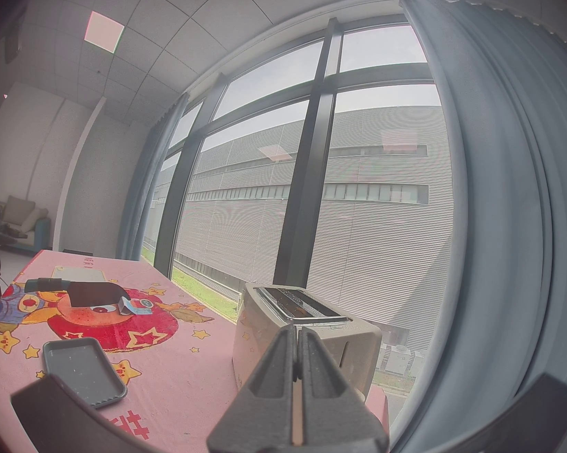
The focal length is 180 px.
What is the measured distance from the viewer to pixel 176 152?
212.4cm

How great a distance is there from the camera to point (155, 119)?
2689 millimetres

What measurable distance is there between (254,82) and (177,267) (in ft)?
6.265

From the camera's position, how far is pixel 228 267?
1028 mm

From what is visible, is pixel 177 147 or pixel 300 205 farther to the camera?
pixel 177 147

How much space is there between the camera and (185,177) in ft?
5.358

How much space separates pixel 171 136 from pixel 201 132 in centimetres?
77.5

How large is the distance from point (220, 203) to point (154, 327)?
3.197 ft

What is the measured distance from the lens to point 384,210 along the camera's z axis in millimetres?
576

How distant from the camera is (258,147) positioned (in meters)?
1.098

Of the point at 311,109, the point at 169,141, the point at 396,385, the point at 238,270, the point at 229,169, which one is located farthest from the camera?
the point at 169,141

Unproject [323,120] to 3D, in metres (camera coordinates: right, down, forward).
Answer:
(0.185, -0.516, 0.782)

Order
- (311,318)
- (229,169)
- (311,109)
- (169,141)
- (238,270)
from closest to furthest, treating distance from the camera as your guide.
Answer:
(311,318) < (311,109) < (238,270) < (229,169) < (169,141)

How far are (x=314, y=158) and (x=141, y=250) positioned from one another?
228.2cm

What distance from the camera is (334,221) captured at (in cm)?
68.0

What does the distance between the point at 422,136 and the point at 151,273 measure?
128.2 centimetres

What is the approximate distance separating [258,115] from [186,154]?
907 mm

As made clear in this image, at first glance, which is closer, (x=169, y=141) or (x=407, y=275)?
(x=407, y=275)

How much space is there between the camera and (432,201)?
18.87 inches

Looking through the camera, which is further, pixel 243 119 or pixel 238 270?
pixel 243 119

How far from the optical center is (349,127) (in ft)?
2.433

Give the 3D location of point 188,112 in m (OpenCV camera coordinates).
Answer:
(-1.468, -1.738, 2.317)

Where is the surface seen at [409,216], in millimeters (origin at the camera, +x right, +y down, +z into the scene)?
(426, -38, 521)
